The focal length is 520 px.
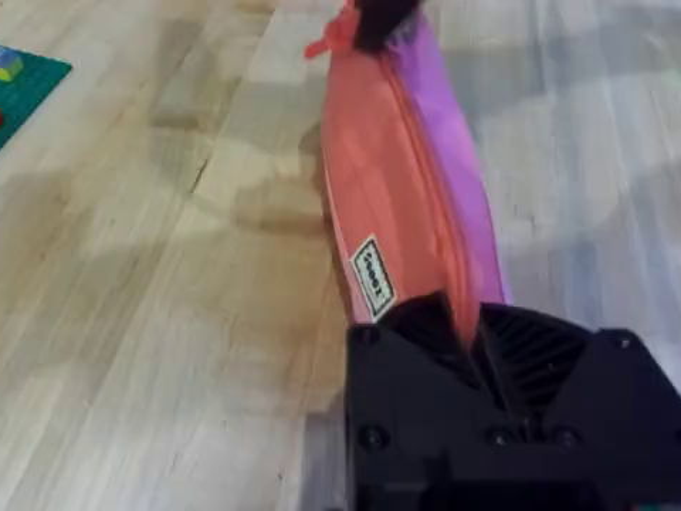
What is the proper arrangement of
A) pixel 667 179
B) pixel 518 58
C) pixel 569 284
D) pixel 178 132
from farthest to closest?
pixel 518 58, pixel 667 179, pixel 178 132, pixel 569 284

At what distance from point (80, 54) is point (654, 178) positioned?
40.1cm

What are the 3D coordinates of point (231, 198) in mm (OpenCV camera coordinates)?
(-64, -34, 303)

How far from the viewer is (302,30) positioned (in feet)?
1.30

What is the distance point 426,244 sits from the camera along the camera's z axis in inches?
7.72

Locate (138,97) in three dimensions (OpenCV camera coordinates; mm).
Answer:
(-132, -103, 339)

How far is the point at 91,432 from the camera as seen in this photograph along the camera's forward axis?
0.743 ft

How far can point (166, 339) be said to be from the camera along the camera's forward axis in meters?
0.25

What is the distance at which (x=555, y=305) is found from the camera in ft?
0.95

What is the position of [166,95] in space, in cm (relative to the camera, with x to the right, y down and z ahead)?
(-11.4, -10.5, 34.1)

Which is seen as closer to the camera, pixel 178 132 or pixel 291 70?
pixel 178 132

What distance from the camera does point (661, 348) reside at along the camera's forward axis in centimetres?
28.3

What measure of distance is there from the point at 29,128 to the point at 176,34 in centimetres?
12.5

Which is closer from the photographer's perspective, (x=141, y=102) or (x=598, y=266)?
(x=598, y=266)

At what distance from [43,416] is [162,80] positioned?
0.739 ft

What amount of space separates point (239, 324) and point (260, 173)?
3.96 inches

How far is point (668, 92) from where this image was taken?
0.41 m

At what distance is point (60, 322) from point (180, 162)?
4.55 inches

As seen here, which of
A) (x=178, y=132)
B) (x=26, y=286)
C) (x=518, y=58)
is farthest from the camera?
(x=518, y=58)

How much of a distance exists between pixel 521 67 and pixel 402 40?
22.2 cm

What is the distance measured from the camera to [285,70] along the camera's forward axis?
0.37 meters

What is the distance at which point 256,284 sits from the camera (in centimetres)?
27.5
